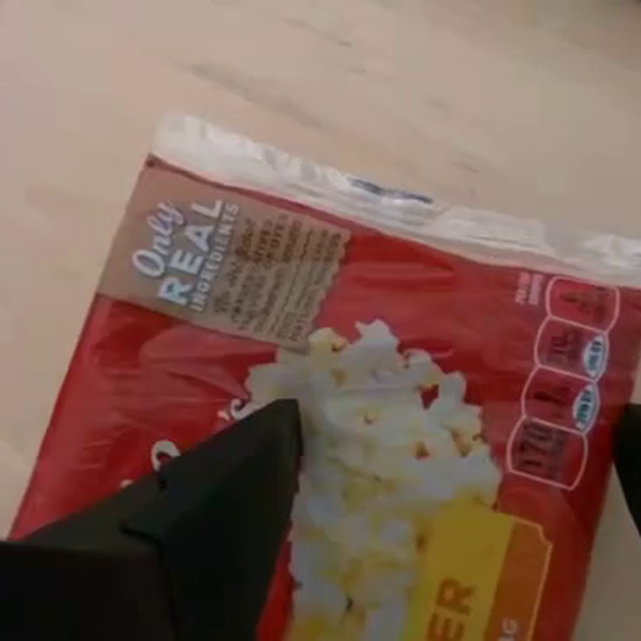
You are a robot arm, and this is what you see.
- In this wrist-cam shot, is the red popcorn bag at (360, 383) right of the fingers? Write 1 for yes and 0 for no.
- 0
